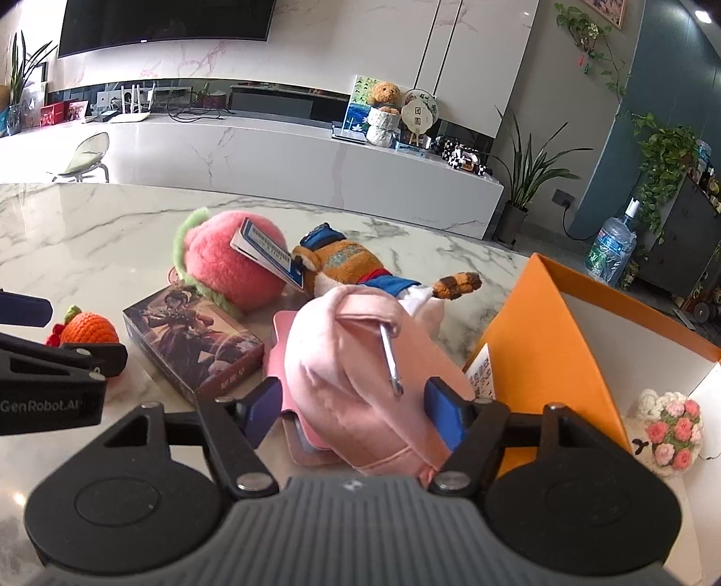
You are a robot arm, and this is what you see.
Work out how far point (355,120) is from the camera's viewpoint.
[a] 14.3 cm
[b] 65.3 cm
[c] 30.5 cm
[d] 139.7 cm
d
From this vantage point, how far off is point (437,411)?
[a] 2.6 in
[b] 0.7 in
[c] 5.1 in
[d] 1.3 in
c
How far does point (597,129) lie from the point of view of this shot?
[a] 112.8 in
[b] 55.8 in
b
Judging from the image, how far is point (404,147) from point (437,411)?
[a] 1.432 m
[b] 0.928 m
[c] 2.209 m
a
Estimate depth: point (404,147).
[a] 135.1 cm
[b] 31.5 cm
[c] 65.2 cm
a
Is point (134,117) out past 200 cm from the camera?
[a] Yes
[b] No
b
